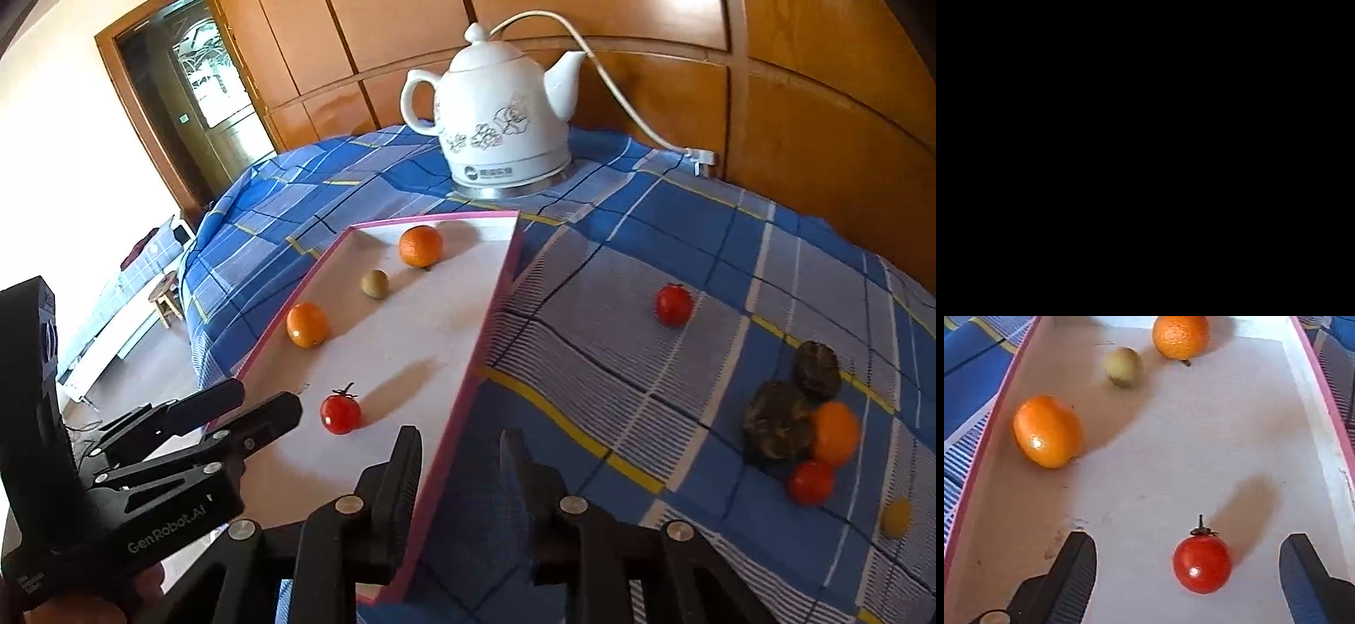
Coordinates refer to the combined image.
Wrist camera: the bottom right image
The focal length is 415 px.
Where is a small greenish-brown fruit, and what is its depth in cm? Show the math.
Pixel: (1123, 366)
Edges: (1122, 347), (1122, 388)
Apparent size = 388 - 347 = 41 px
Physical size ≈ 2.6 cm
Depth = focal length * physical size / apparent size = 415 * 2.6 / 41 = 26.3 cm
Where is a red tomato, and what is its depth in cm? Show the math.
Pixel: (1201, 562)
Edges: (1176, 580), (1222, 541)
Apparent size = sqrt((1222 - 1176)^2 + (580 - 541)^2) = 60 px
Physical size ≈ 2.5 cm
Depth = focal length * physical size / apparent size = 415 * 2.5 / 60 = 17.3 cm
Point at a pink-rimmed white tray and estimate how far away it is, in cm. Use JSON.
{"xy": [1337, 437], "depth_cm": 22.0}
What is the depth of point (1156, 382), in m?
0.271
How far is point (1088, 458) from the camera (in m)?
0.221
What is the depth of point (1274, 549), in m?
0.197
